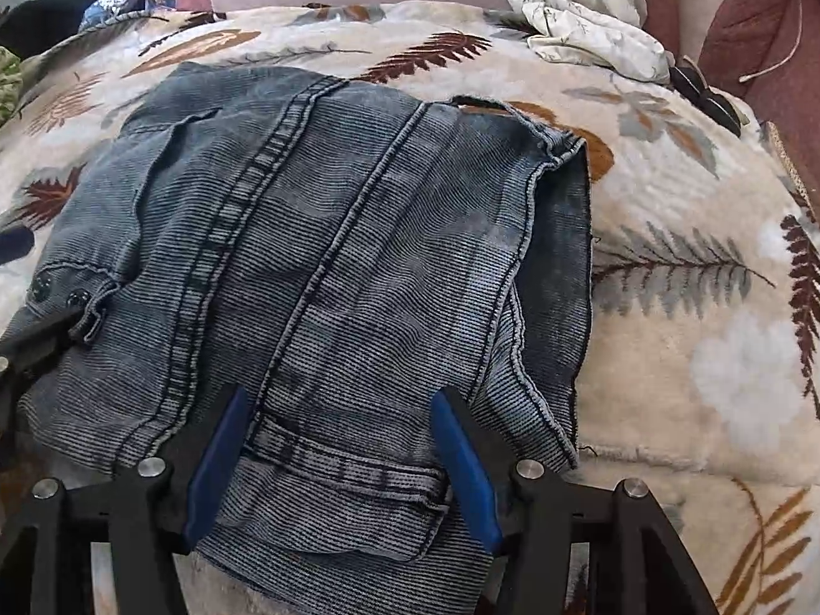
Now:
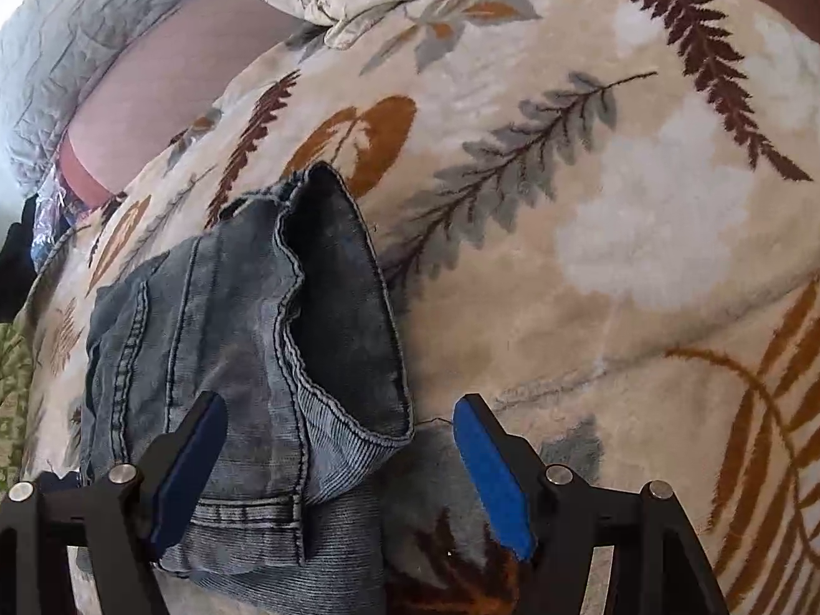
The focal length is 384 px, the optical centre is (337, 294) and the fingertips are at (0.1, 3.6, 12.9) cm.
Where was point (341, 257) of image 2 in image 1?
[560, 241]
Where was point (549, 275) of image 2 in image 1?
[686, 374]
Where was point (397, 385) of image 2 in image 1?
[570, 402]
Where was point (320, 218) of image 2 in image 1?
[553, 189]
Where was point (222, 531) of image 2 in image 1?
[331, 492]
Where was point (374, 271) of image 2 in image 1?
[585, 279]
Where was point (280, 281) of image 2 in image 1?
[494, 223]
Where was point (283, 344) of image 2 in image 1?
[508, 304]
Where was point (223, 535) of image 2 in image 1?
[328, 497]
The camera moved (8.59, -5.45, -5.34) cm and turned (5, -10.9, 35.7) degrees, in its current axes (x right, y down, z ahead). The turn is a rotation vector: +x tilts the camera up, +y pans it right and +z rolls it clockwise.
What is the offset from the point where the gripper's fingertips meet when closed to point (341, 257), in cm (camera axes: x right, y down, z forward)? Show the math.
Match in image 1: (560, 241)
Lens distortion: too large to triangulate
Estimated depth ≈ 17.6 cm
Right of the camera = (x - centre x) * depth / focal length = (341 - 337) * 17.6 / 384 = 0.2 cm
Down from the camera = (y - centre y) * depth / focal length = (257 - 294) * 17.6 / 384 = -1.7 cm
Offset = (right, down, depth) - fingertips = (0.2, -1.7, 17.6) - (0.1, 3.6, 12.9) = (0.1, -5.3, 4.7) cm
If I closed now, would that point be between the fingertips? no
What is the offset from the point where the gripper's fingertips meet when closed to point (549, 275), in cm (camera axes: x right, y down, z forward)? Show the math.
Match in image 1: (686, 374)
Lens distortion: too large to triangulate
Estimated depth ≈ 13.9 cm
Right of the camera ≈ 8.6 cm
Down from the camera ≈ -0.7 cm
Offset = (right, down, depth) - fingertips = (8.6, -0.7, 13.9) - (0.1, 3.6, 12.9) = (8.5, -4.3, 1.0) cm
If I closed now, would that point be between the fingertips? no
